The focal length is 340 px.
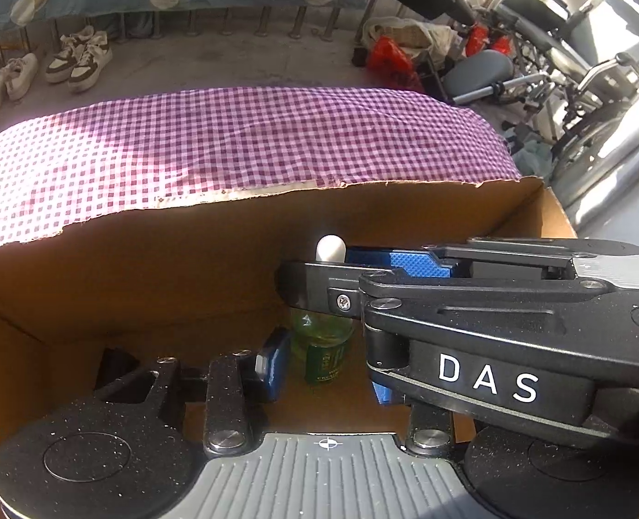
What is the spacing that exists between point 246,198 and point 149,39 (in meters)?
1.329

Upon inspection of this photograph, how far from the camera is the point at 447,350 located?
68 millimetres

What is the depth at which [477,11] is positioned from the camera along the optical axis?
850 mm

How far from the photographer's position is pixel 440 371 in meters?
0.070

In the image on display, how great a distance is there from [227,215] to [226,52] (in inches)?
47.30

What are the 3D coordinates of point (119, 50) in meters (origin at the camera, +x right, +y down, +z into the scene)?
(-0.727, -0.746, 0.918)

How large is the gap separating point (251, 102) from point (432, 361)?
11.28 inches

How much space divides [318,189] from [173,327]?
0.118 meters

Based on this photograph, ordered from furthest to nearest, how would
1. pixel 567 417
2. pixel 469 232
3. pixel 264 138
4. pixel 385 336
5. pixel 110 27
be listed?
pixel 110 27 > pixel 264 138 > pixel 469 232 > pixel 385 336 > pixel 567 417

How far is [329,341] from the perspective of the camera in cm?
14.9

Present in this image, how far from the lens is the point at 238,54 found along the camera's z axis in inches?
40.99

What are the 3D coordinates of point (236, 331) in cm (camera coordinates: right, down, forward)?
(-4.7, 4.0, 18.8)

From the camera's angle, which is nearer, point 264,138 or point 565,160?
point 264,138

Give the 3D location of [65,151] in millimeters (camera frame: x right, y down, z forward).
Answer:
(-211, -88, 218)

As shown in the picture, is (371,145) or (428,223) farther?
(371,145)

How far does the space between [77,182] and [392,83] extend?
3.416 feet

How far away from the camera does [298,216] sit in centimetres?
13.0

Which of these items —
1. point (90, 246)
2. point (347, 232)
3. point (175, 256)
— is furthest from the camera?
point (347, 232)

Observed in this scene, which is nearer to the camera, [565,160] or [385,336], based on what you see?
[385,336]

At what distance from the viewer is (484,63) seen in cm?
72.9

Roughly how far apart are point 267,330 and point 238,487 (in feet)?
0.479

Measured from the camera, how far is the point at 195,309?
171 millimetres

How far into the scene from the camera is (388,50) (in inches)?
37.55
